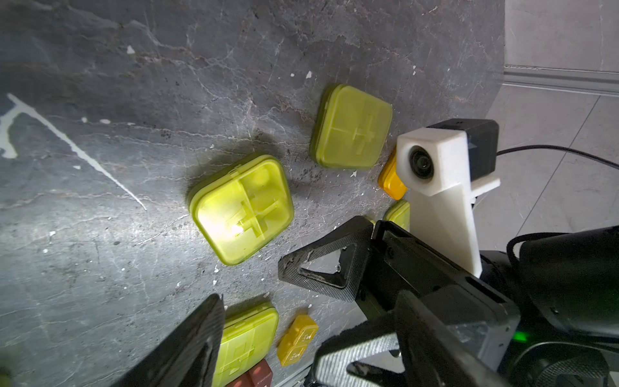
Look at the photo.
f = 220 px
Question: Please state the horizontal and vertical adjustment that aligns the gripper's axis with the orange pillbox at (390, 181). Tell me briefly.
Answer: Shift 11.6 cm right and 4.6 cm down.

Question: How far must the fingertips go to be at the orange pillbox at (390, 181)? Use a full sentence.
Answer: The separation between the fingertips and the orange pillbox at (390, 181) measures 24.7 cm.

